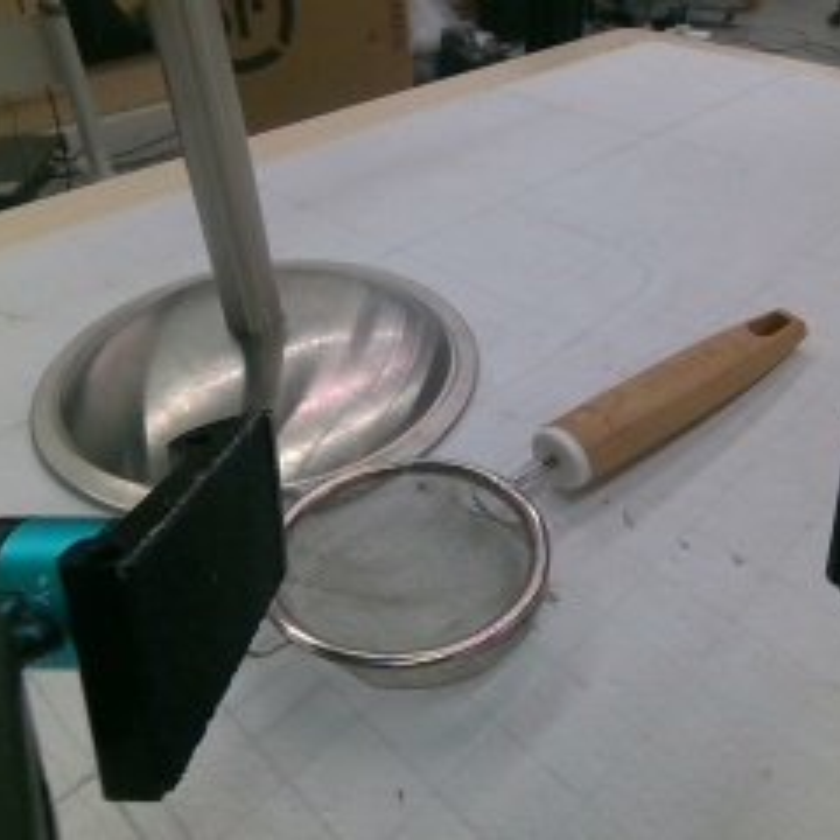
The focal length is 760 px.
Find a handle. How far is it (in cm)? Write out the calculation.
Position in the image: (635, 414)
Endpoints: (656, 366), (691, 426)
Size in pixels = √((691 - 656)² + (426 - 366)²) = 69 px
Real size ≈ 2.2 cm
Depth = focal length × real size / size in pixels = 760 × 2.2 / 69 = 24.2 cm
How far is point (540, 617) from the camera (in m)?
0.189
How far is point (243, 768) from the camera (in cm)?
15.9
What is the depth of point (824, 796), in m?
0.156
